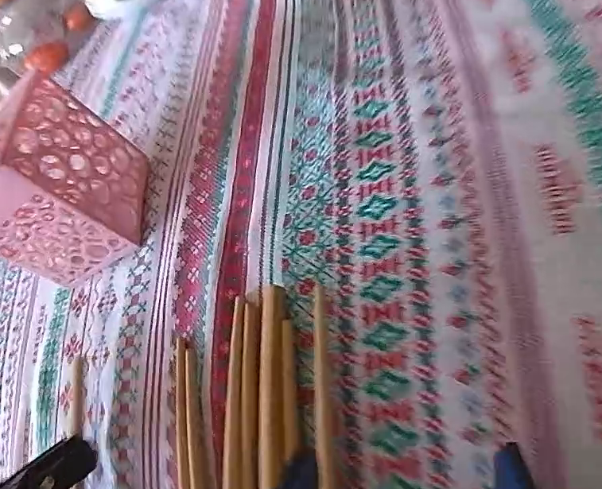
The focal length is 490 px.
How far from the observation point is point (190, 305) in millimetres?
227

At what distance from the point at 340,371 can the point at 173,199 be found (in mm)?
149

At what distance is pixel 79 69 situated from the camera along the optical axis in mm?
457

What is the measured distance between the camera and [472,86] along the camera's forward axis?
0.199 meters

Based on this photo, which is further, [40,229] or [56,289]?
[56,289]

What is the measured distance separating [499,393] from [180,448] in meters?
0.131

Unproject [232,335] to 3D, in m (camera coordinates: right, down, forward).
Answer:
(-0.029, 0.037, 0.203)

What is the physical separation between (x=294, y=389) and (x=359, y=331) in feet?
0.103

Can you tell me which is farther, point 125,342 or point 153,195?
point 153,195

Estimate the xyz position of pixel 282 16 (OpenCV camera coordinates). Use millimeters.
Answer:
(-19, -154, 306)

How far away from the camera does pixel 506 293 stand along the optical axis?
5.94 inches

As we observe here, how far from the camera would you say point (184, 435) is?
19.3 centimetres

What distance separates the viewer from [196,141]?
28.4 centimetres

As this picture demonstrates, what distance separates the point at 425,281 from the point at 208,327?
3.82 inches

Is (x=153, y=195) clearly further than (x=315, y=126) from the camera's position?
Yes

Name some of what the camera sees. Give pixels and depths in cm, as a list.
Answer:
- outermost stick (330, 449): 15.4 cm
- single chopstick (78, 401): 24.6 cm
- pink basket (50, 195): 21.6 cm

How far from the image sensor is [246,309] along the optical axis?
0.201 meters

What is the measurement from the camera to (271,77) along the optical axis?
276 mm
